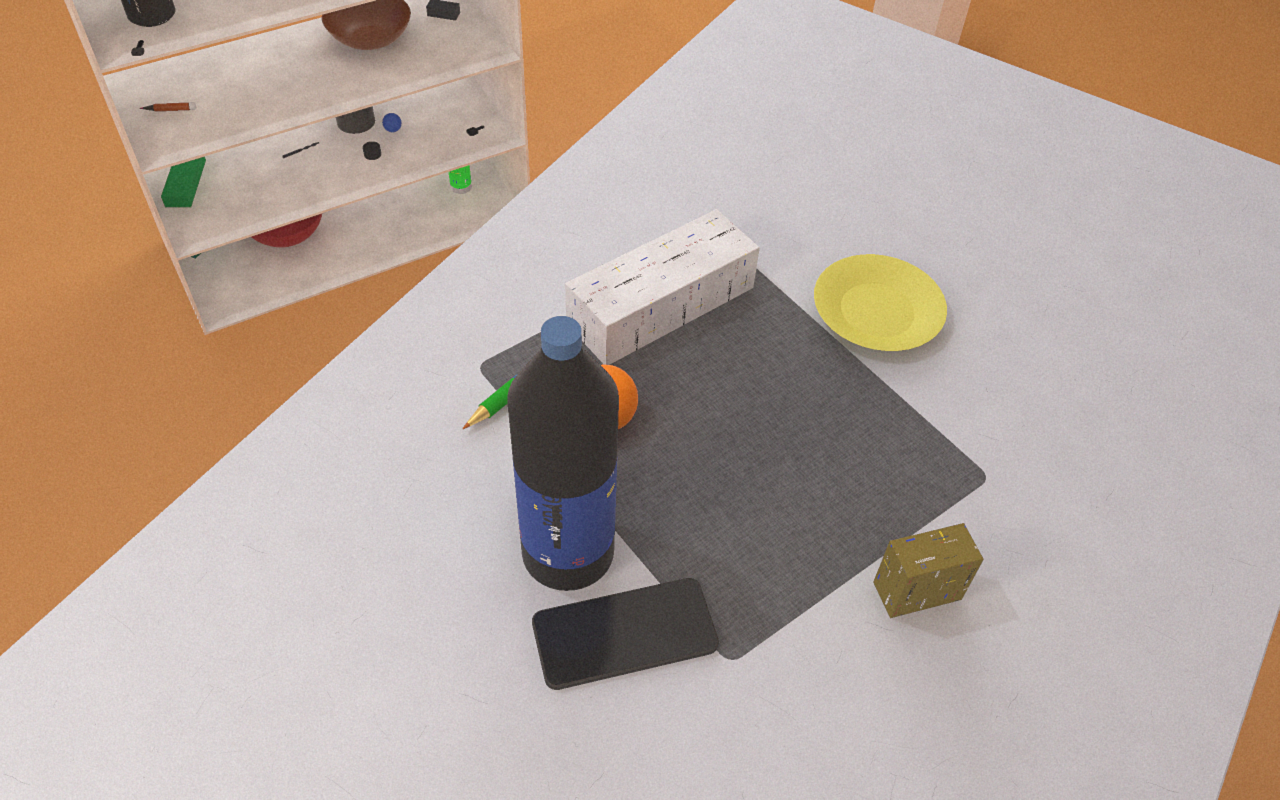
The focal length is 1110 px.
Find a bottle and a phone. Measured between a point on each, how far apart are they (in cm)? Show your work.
Bottle: pixel (565, 459), depth ≈ 86.5 cm
Phone: pixel (623, 633), depth ≈ 99.4 cm
Difference across the image ≈ 16.9 cm
Depth difference = 99.4 - 86.5 = 12.9 cm
Straight-line distance = sqrt(difference across the image^2 + depth difference^2) = sqrt(16.9^2 + 12.9^2) = 21.3 cm
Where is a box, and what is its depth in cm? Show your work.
Pixel: (661, 285)
Edge pixels: (643, 245), (685, 323)
Apparent size = sqrt((685 - 643)^2 + (323 - 245)^2) = 89 px
True size ≈ 9.7 cm
Distance = focal length * true size / apparent size = 1110 * 9.7 / 89 = 121.0 cm
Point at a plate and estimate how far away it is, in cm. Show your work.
Pixel: (880, 302)
Edge pixels: (815, 286), (945, 318)
Apparent size = sqrt((945 - 815)^2 + (318 - 286)^2) = 134 px
True size ≈ 14.9 cm
Distance = focal length * true size / apparent size = 1110 * 14.9 / 134 = 123.4 cm
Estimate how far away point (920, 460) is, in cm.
113.5
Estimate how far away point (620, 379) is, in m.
1.109
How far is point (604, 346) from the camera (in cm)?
117.6
